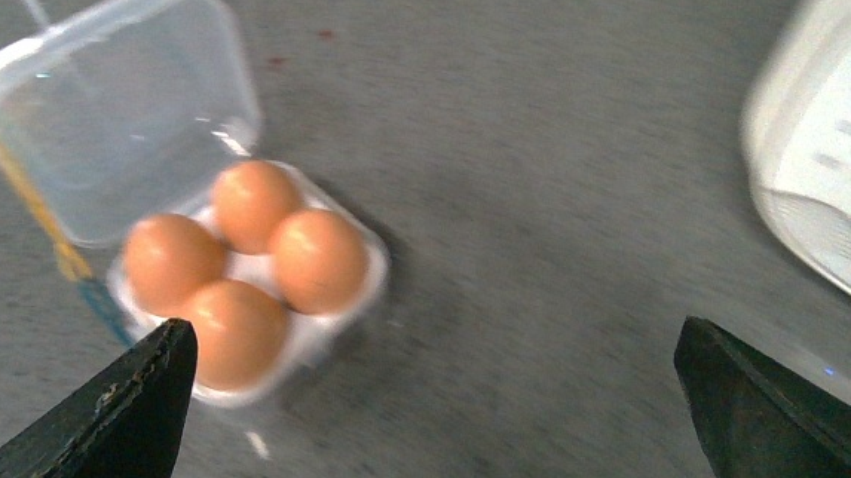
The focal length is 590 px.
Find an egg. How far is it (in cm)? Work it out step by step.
Pixel: (254, 195)
Edges: (224, 238), (277, 168)
Span in the image = sqrt((277 - 224)**2 + (238 - 168)**2) = 88 px
Real span ~ 3.9 cm
Depth = focal length * real span / span in the image = 590 * 3.9 / 88 = 26.1 cm
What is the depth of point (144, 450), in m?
0.08
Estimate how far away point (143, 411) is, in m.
0.08
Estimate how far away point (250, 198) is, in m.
0.26
